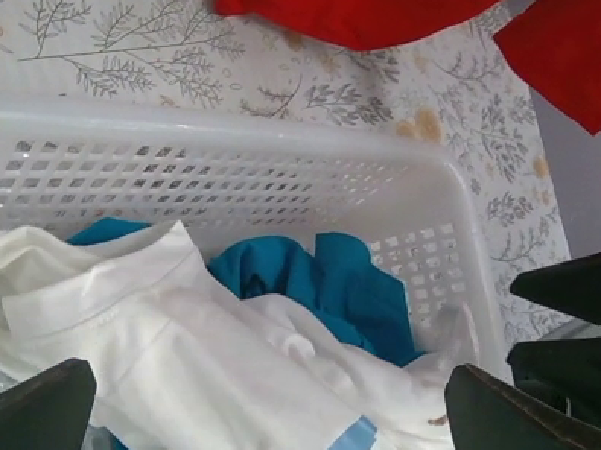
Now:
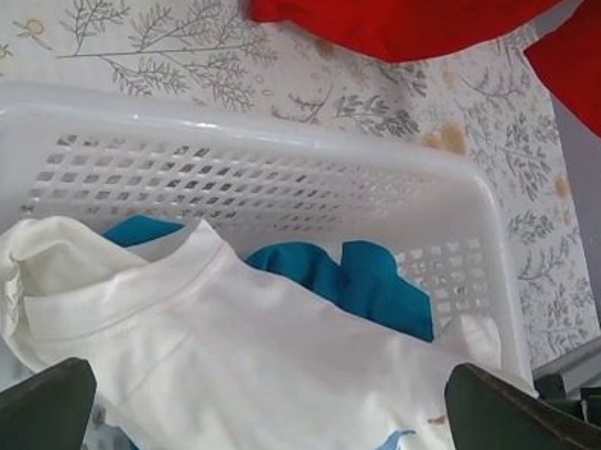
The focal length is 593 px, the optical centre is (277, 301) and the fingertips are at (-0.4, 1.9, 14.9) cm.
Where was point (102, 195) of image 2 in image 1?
[68, 198]
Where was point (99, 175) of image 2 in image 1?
[62, 179]
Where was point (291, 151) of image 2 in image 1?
[259, 146]
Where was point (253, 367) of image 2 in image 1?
[235, 351]
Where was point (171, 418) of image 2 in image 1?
[160, 404]
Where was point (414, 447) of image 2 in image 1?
[395, 427]
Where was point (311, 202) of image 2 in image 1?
[282, 195]
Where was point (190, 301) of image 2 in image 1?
[169, 291]
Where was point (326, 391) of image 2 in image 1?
[307, 373]
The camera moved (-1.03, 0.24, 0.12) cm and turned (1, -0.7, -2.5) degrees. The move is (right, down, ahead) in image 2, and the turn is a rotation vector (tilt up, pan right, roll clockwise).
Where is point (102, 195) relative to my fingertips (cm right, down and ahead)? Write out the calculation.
Match in image 1: (68, 198)
Lens distortion: small
Without the rotation = (68, 198) rotated by (-1, 0.7, 2.5) degrees = (81, 200)
Disparity in x = 81 - 102 = -21 px
Pixels from centre = 81 - 277 = -196 px
Depth = (focal length * move right - pixels from centre * move ahead) / disparity = (593 * (-1.03) - (-196) * 0.12) / (-21) = (-610.79 - (-23.52)) / (-21) = -587.27 / (-21) = 28.0 cm
Right of the camera = (x - centre x) * depth / focal length = (102 - 277) * 28.0 / 593 = -8.3 cm
Down from the camera = (y - centre y) * depth / focal length = (195 - 301) * 28.0 / 593 = -5.0 cm
Offset = (right, down, depth) - fingertips = (-8.3, -5.0, 28.0) - (-0.4, 1.9, 14.9) = (-7.9, -6.9, 13.1) cm
Between the fingers? no
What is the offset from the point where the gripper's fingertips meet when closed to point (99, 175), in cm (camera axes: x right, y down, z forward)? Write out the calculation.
Match in image 1: (62, 179)
Lens distortion: small
Without the rotation = (62, 179) rotated by (-1, 0.7, 2.5) degrees = (76, 181)
Disparity in x = 76 - 99 = -23 px
Pixels from centre = 76 - 277 = -201 px
Depth = (focal length * move right - pixels from centre * move ahead) / disparity = (593 * (-1.03) - (-201) * 0.12) / (-23) = (-610.79 - (-24.12)) / (-23) = -586.67 / (-23) = 25.5 cm
Right of the camera = (x - centre x) * depth / focal length = (99 - 277) * 25.5 / 593 = -7.7 cm
Down from the camera = (y - centre y) * depth / focal length = (175 - 301) * 25.5 / 593 = -5.4 cm
Offset = (right, down, depth) - fingertips = (-7.7, -5.4, 25.5) - (-0.4, 1.9, 14.9) = (-7.3, -7.3, 10.6) cm
Between the fingers? no
